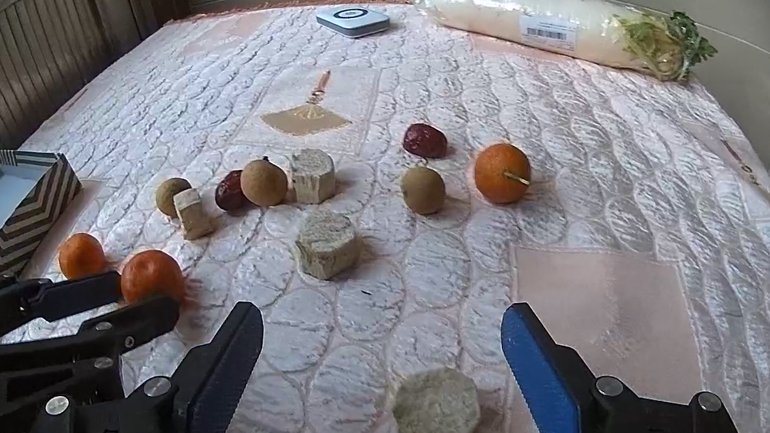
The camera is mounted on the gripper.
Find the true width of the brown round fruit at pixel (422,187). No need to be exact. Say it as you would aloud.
Two centimetres
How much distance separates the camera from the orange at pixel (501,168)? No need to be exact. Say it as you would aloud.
Nineteen centimetres
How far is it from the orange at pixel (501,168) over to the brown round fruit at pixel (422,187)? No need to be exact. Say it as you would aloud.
Four centimetres
